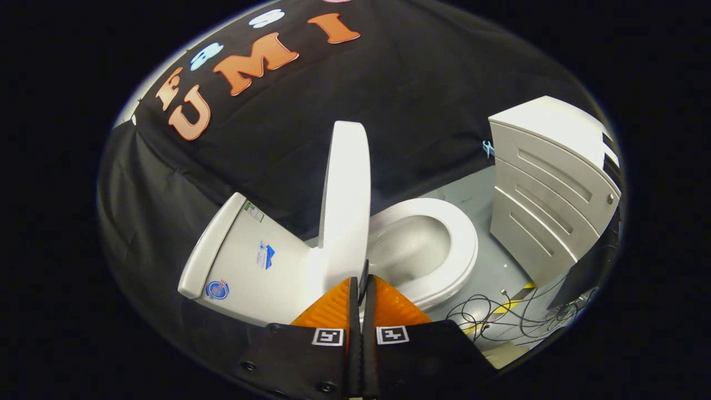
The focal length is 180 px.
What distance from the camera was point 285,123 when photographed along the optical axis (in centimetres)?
74.2

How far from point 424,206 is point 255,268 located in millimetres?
475

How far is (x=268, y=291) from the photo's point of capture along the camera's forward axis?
0.34m

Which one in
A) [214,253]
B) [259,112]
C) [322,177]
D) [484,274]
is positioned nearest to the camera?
[214,253]

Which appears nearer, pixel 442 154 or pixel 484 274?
pixel 484 274

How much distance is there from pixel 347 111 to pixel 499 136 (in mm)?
681

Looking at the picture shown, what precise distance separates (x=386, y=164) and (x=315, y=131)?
1.474 feet

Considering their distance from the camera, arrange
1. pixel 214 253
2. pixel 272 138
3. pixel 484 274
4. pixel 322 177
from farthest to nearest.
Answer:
pixel 322 177 → pixel 272 138 → pixel 484 274 → pixel 214 253

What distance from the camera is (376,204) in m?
1.24

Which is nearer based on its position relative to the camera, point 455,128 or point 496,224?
point 496,224

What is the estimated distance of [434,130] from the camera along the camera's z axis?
874 mm

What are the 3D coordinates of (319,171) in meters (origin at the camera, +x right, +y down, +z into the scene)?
(-0.228, -0.230, 0.976)

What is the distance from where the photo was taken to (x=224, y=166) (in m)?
0.84

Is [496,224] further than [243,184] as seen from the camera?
No

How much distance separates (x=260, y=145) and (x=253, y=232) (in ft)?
2.08

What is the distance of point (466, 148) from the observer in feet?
3.18

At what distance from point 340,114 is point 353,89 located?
0.510ft

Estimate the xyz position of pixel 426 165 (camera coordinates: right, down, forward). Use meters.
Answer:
(0.404, -0.299, 1.046)

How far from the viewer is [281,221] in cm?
123.2

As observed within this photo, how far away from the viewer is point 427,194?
1069mm

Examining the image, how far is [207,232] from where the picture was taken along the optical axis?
281 mm

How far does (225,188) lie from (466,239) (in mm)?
1296

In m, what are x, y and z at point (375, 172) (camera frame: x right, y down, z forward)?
(0.087, -0.234, 1.042)
